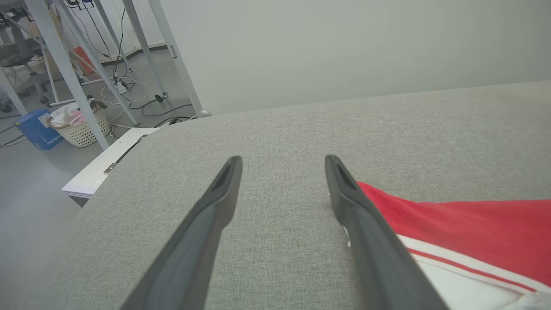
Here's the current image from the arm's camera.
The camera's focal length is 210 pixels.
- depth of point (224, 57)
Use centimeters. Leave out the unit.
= 60
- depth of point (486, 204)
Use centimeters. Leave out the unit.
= 20
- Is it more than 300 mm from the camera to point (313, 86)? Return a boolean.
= true
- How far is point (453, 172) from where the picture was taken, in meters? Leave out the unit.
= 0.24
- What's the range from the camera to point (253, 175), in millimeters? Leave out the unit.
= 282
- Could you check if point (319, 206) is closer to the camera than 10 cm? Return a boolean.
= false
